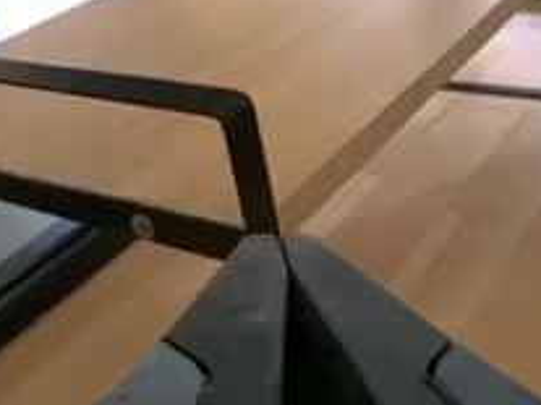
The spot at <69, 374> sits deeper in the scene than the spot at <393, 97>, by 16.4 cm.
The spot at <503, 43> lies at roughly 68.6 cm from the camera.
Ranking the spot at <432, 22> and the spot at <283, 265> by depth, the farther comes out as the spot at <432, 22>.
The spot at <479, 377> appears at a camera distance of 7.1 cm.
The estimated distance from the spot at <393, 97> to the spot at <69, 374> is 23.3 cm.
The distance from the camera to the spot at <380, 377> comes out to 7.0 cm.
